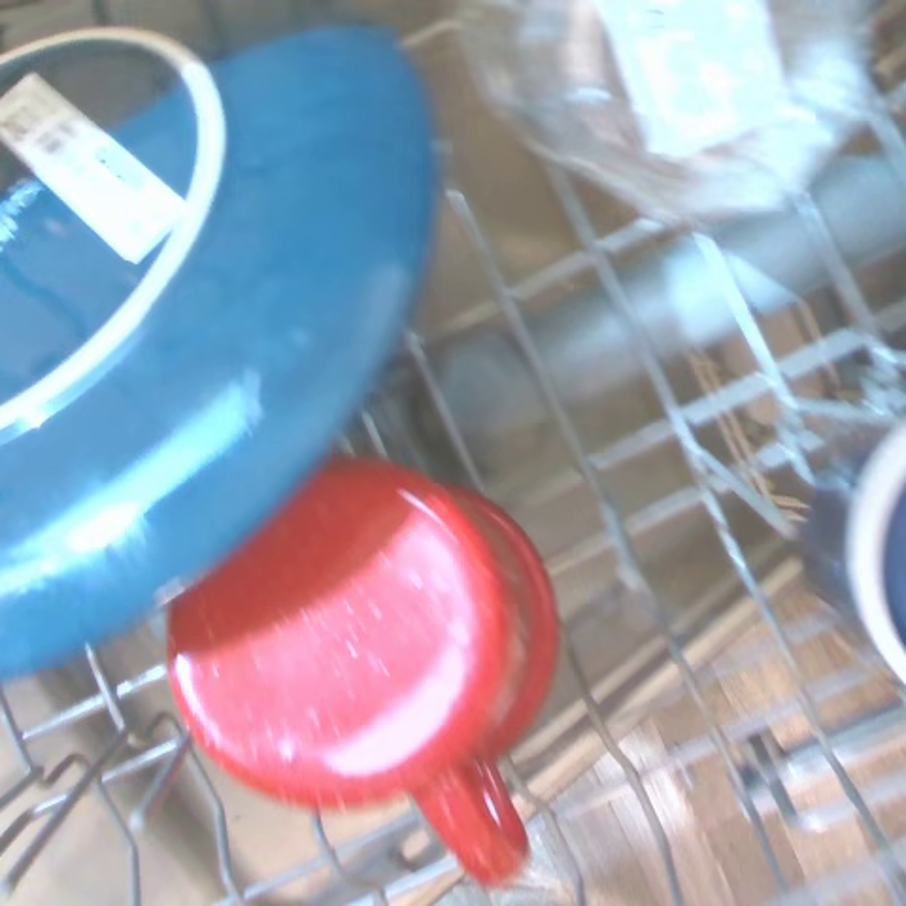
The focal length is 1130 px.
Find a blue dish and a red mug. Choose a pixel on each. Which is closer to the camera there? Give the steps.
Blue dish: pixel (106, 504), depth ≈ 22.9 cm
Red mug: pixel (367, 655), depth ≈ 26.4 cm
Comparison: 22.9 < 26.4
Closer: blue dish
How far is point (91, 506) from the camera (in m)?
0.229
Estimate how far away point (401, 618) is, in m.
0.265
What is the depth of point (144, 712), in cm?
38.8
